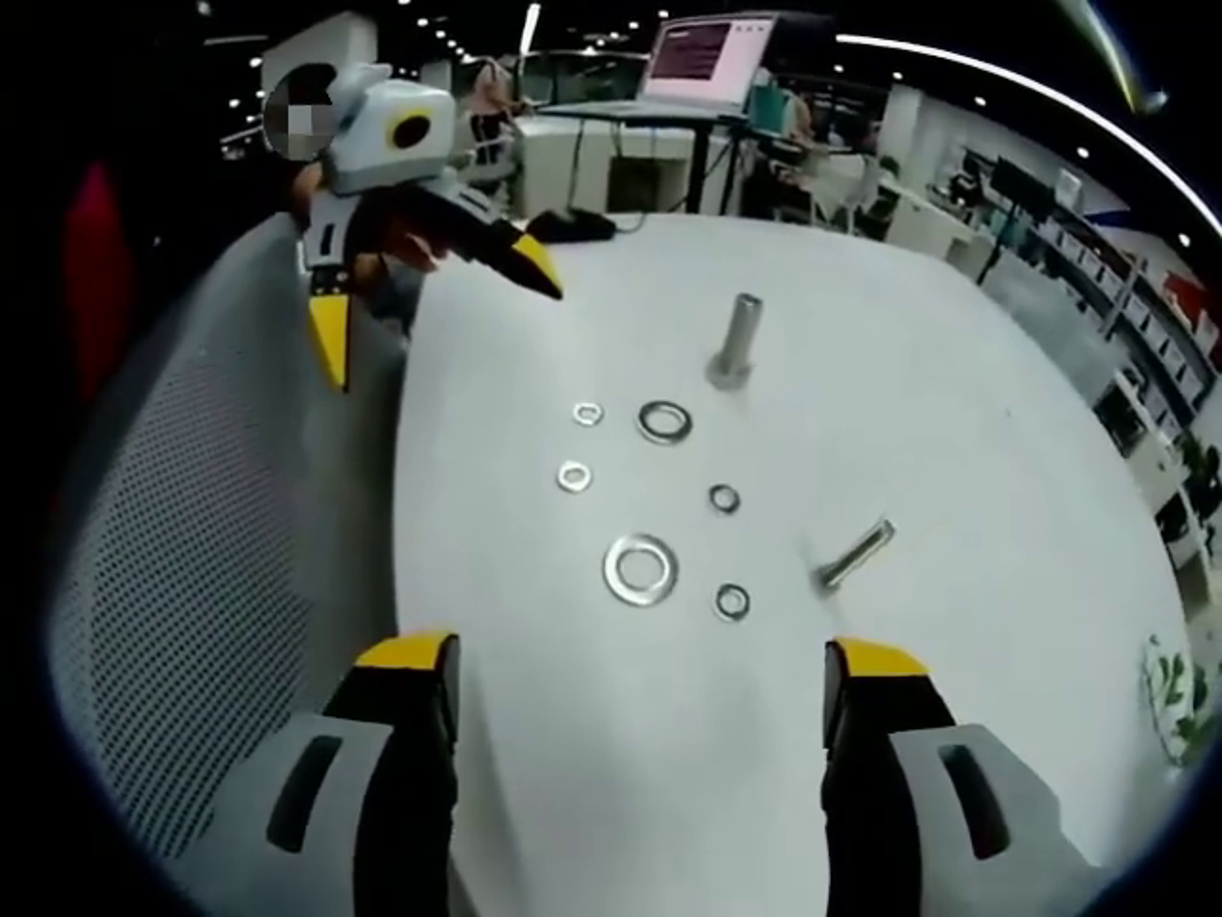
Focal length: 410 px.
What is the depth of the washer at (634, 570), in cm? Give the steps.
Actual span ≈ 3.5 cm
Edges: (604, 570), (676, 570)
Span in pixels = 676 - 604 = 72 px
Depth = focal length × actual span / span in pixels = 410 × 3.5 / 72 = 19.9 cm
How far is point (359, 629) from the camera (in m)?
0.160
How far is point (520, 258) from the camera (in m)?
0.224
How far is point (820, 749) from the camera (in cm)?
13.8
